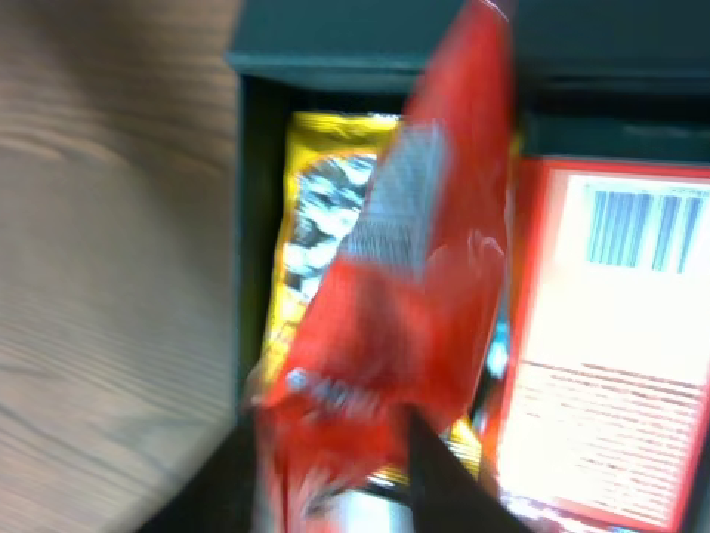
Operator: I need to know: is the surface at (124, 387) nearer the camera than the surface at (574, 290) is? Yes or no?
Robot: no
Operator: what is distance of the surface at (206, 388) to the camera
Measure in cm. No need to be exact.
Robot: 34 centimetres
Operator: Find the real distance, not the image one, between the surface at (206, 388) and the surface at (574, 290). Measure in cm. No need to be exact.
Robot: 26 centimetres
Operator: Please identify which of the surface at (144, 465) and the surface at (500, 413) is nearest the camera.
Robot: the surface at (500, 413)
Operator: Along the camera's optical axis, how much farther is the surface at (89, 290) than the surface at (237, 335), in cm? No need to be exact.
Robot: 13 centimetres
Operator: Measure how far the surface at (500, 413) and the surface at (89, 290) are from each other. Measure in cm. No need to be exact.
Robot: 31 centimetres
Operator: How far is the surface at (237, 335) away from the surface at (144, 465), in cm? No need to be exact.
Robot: 23 centimetres
